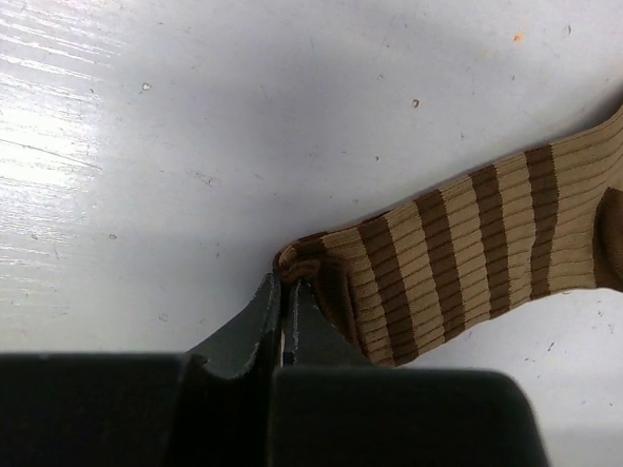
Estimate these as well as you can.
The distance between the camera and the point at (371, 164) comes out to 15.0 cm.
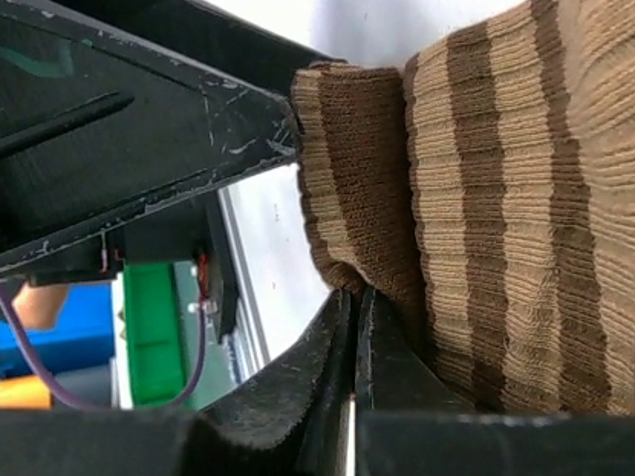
The distance between the camera and the point at (556, 147) comes out to 8.8 cm.
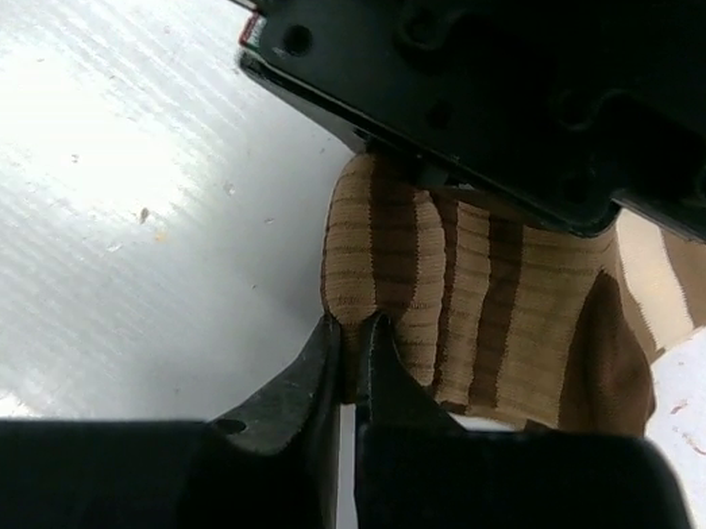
The distance between the camera and the point at (300, 381) comes out to 9.6 cm.
